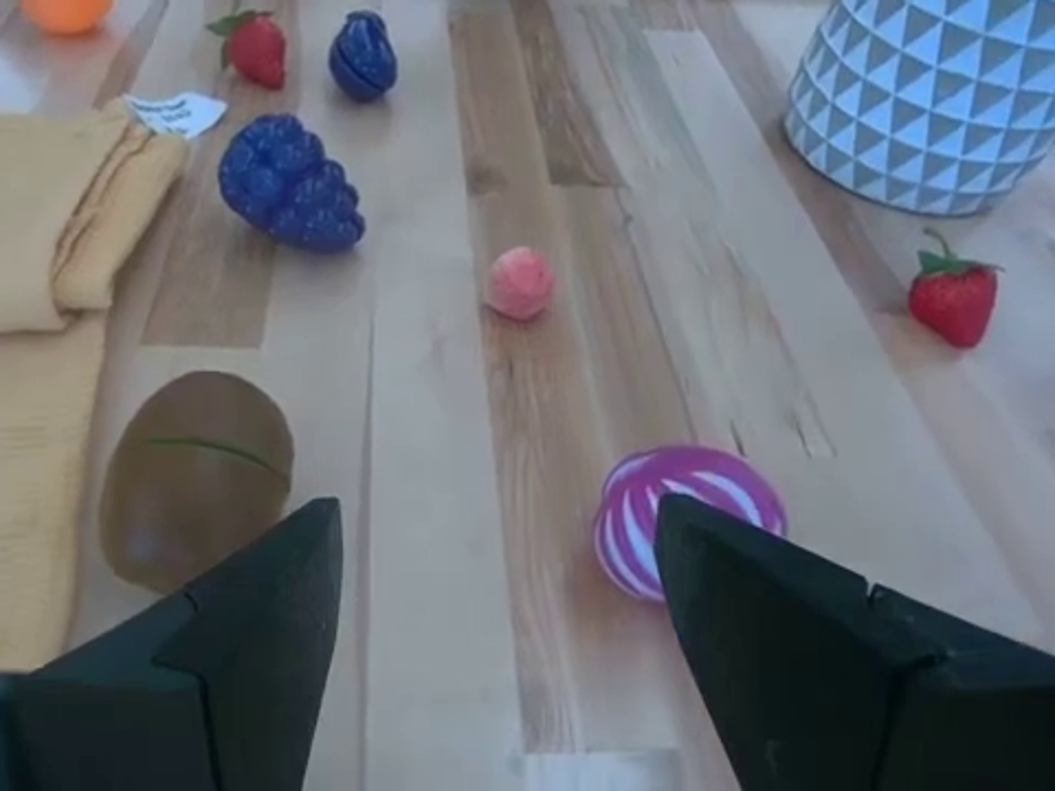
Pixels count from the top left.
need width of the small pink ball
Tell me briefly.
Answer: Something like 2.6 cm.
Farther one, the small eggplant or the purple grapes? Tell me briefly.
Answer: The more distant is the small eggplant.
Which is nearer in depth, the kiwi or the strawberry? Tell me briefly.
Answer: It's the kiwi.
Length of the straight line joining the small eggplant at (361, 53) and the strawberry at (251, 45)? Tell me briefly.
Answer: roughly 5.9 cm
Distance, the kiwi at (196, 475) to the small pink ball at (522, 280)? Tell me briefly.
Answer: I'd say 15.1 cm.
